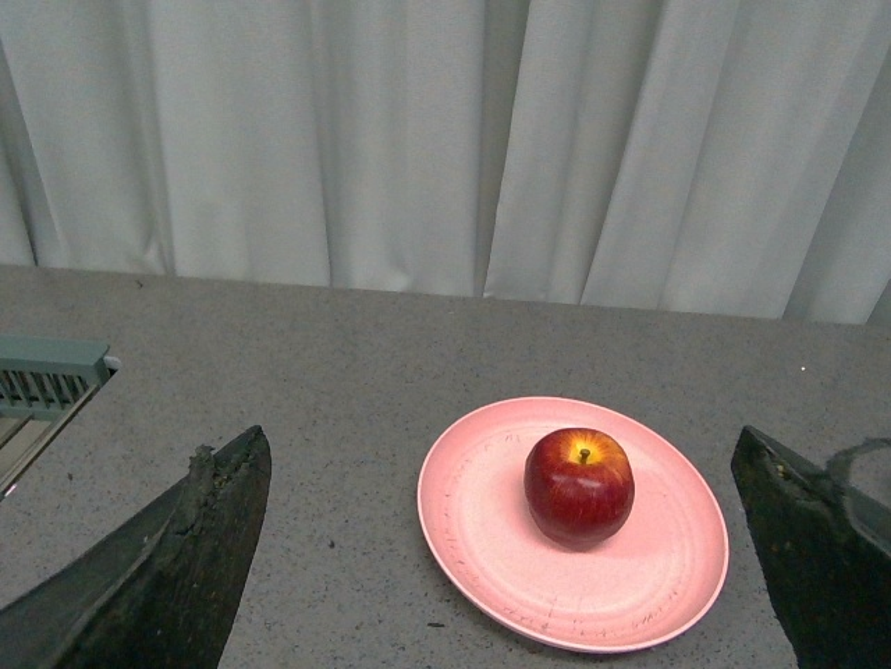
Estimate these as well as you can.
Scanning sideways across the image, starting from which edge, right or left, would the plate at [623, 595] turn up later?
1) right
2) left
2
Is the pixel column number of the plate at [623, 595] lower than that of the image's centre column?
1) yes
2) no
2
